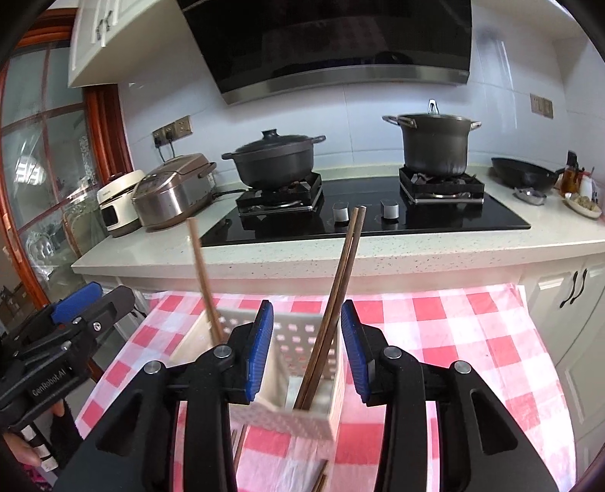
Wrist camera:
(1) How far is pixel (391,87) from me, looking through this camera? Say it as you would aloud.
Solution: Sixty-nine centimetres
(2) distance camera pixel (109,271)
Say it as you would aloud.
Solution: Fifty-seven centimetres
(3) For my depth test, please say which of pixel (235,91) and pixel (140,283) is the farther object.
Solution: Pixel (235,91)
